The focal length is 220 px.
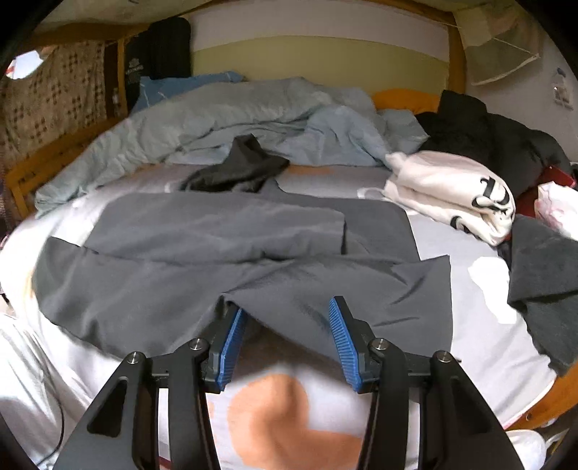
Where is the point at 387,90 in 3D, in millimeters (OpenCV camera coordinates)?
(486, -758, 821)

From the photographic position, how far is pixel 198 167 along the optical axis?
64.0 centimetres

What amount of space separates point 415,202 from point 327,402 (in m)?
0.38

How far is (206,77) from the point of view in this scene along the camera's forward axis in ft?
2.88

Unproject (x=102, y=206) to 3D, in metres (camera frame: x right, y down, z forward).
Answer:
(-0.512, -0.104, 0.447)

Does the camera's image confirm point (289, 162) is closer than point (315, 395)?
No

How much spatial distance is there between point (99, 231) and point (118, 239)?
0.08 meters

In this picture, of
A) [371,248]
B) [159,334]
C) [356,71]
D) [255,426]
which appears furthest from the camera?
[356,71]

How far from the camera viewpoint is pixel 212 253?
25.8 cm

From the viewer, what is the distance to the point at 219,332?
0.08 meters

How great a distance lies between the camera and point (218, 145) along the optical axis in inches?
27.54

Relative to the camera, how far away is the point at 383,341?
0.248ft

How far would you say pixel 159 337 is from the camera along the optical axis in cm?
17.6

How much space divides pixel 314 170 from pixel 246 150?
18.5cm

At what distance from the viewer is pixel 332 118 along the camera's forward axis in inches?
25.04

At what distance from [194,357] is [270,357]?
14.2 centimetres

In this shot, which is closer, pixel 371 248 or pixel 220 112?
pixel 371 248

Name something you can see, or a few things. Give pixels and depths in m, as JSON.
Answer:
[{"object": "grey garment", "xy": [231, 260], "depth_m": 0.256}]
